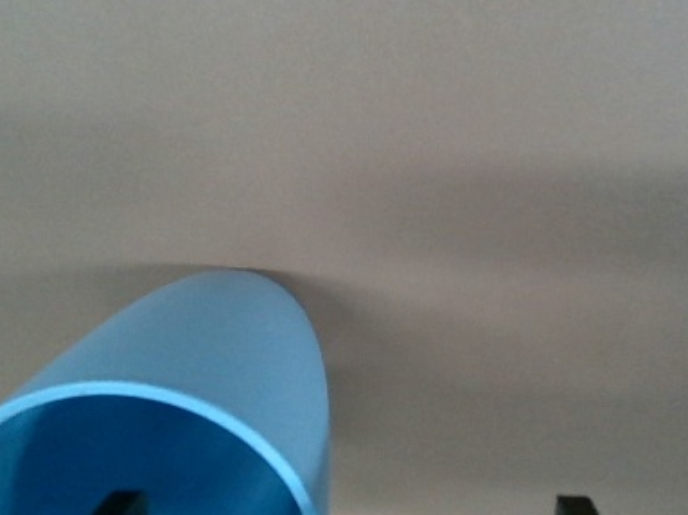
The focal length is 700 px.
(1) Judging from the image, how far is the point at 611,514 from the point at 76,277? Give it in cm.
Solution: 21.0
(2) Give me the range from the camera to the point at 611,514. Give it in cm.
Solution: 25.3
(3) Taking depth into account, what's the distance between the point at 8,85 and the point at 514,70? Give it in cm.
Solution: 15.4
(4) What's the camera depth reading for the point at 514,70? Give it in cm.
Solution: 20.7
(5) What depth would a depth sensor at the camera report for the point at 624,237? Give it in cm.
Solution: 22.0
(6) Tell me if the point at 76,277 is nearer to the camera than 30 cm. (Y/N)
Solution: Y
